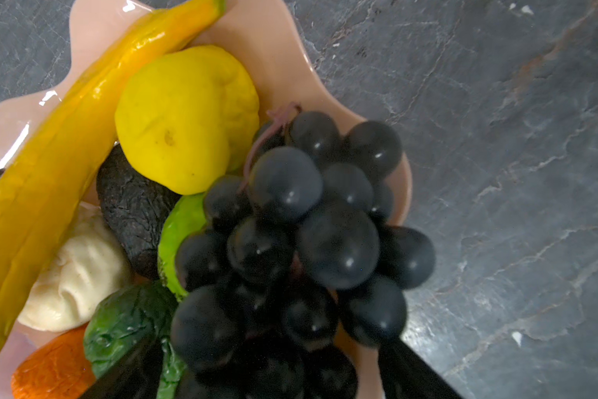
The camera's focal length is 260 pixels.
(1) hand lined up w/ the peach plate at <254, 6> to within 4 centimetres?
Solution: No
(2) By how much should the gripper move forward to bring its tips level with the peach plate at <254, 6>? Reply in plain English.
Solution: In the gripper's forward direction, the gap from the tips to the peach plate at <254, 6> measures 8.1 centimetres.
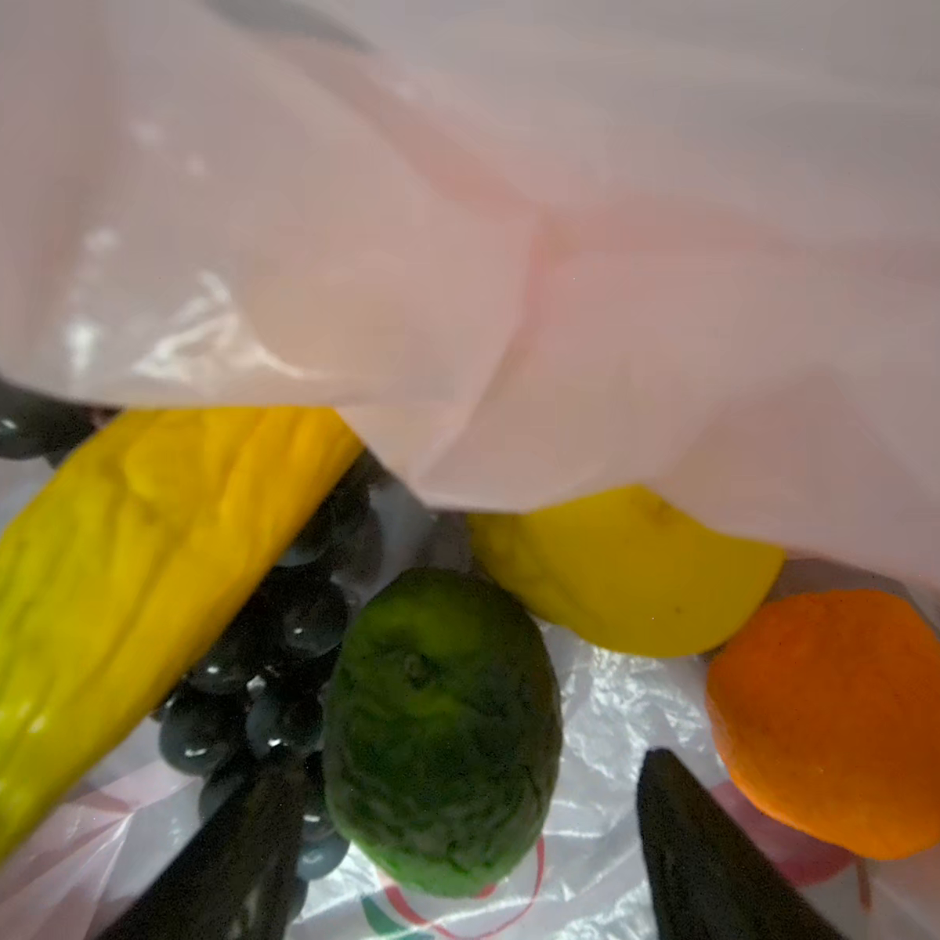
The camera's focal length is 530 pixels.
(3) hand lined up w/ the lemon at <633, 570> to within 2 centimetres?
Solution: No
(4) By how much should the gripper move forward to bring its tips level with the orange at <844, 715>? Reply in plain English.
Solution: In the gripper's forward direction, the gap from the tips to the orange at <844, 715> measures 1.7 centimetres.
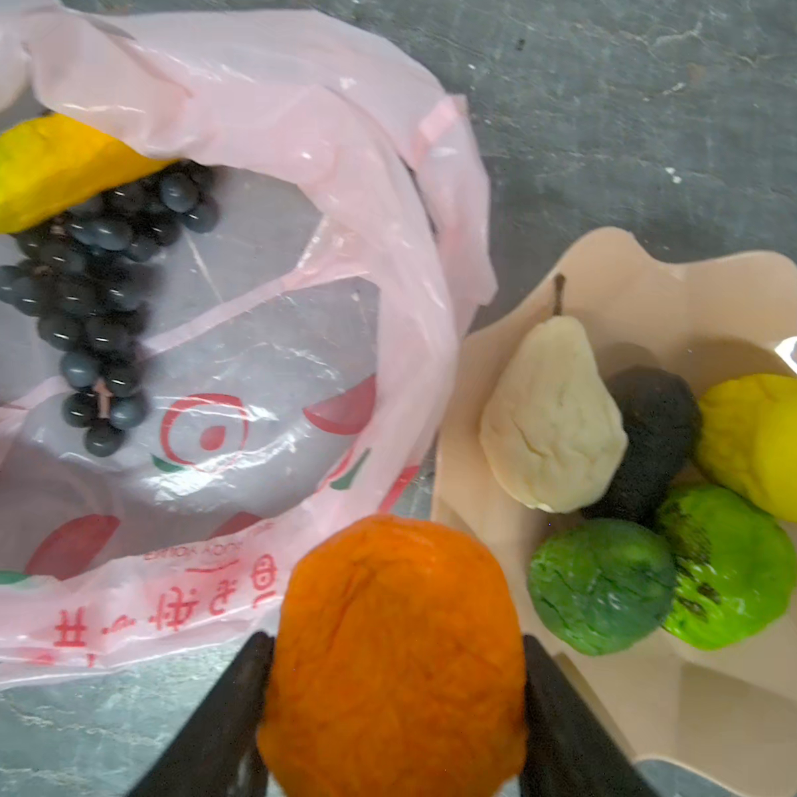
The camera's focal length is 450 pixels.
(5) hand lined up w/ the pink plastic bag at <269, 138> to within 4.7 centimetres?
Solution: No
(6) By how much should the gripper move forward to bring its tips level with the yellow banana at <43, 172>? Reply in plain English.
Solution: In the gripper's forward direction, the gap from the tips to the yellow banana at <43, 172> measures 12.8 centimetres.
